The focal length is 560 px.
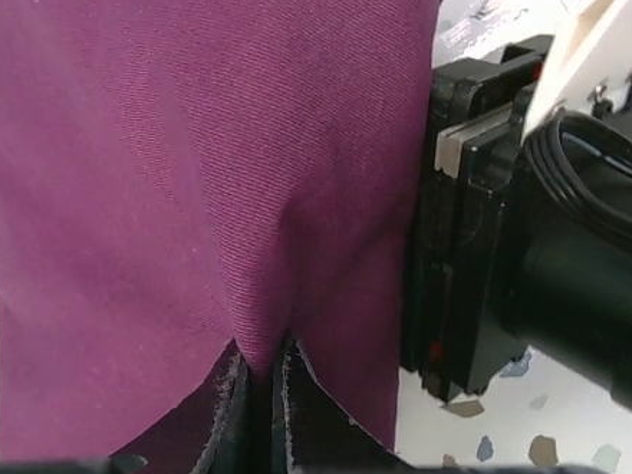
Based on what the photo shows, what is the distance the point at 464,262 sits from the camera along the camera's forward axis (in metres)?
0.14

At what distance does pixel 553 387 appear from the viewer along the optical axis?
24.0 centimetres

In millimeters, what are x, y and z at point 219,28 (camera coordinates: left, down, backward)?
(21, -45, -121)

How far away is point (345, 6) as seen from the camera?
0.383 feet

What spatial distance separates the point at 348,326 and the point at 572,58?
0.08 meters

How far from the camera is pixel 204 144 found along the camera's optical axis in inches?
4.76

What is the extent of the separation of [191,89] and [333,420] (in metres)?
0.08

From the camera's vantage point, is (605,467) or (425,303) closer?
(425,303)

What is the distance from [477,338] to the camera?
15.0 centimetres

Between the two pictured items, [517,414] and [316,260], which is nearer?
[316,260]

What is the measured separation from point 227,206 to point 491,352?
0.293 ft

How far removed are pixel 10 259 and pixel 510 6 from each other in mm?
237

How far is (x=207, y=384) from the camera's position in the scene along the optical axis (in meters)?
0.11

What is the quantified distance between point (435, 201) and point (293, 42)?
5.6 centimetres

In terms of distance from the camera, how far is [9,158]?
0.23 meters

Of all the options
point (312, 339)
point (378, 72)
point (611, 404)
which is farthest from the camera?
point (611, 404)

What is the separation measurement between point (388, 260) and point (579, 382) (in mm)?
137

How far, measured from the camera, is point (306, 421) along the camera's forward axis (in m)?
0.09

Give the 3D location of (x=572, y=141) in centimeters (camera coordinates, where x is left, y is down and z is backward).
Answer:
(-6.0, -2.2, -13.2)

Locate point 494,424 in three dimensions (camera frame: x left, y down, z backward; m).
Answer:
(-0.078, 0.082, -0.245)

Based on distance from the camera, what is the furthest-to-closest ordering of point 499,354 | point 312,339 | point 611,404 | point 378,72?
point 611,404
point 499,354
point 312,339
point 378,72

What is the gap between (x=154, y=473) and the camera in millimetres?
65

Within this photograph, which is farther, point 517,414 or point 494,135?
point 517,414
